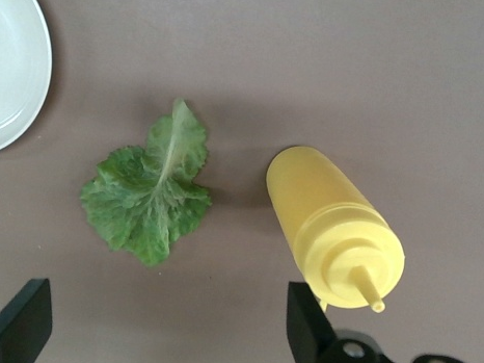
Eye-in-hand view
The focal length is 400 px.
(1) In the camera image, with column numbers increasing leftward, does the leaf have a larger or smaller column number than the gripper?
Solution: larger
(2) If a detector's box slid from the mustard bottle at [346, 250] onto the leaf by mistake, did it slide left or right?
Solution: left
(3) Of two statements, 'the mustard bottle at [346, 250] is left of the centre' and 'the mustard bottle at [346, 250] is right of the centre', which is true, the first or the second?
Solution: the second
